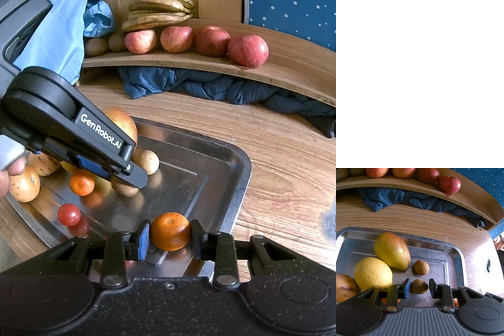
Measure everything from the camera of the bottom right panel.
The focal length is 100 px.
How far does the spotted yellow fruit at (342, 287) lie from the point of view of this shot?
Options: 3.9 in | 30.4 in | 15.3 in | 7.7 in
3.9 in
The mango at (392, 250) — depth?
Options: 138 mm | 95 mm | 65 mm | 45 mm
138 mm
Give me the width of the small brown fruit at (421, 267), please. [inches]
1.1 in
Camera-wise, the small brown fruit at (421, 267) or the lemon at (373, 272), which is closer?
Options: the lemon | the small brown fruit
the lemon
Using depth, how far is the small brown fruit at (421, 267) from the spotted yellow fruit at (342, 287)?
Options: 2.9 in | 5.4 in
5.4 in
